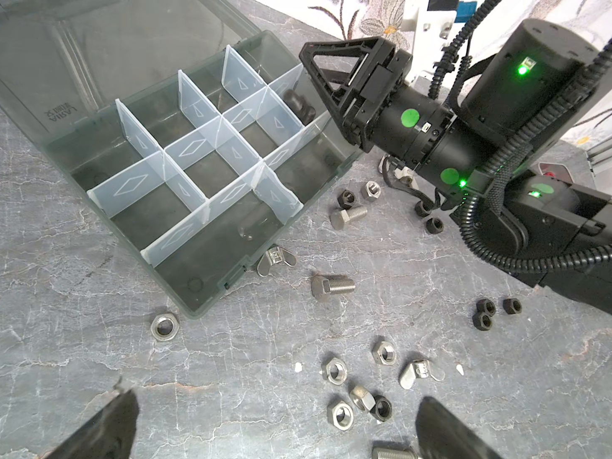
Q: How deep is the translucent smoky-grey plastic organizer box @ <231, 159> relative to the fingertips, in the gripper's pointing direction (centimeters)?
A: roughly 27.7 centimeters
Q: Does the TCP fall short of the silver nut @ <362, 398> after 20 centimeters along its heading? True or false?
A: false
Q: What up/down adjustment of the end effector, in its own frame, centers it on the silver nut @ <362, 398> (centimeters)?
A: down by 16.7 centimeters
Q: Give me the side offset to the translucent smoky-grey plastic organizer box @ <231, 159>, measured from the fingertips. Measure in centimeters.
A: left by 4.8 centimeters
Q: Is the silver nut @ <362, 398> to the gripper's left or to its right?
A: right
